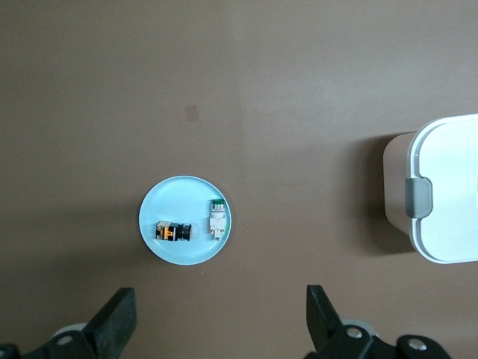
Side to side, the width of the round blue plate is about 18.8 cm.
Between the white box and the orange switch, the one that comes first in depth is the white box.
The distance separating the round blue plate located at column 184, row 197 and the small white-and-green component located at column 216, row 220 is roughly 8.4 cm.
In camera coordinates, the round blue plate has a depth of 58.9 cm.
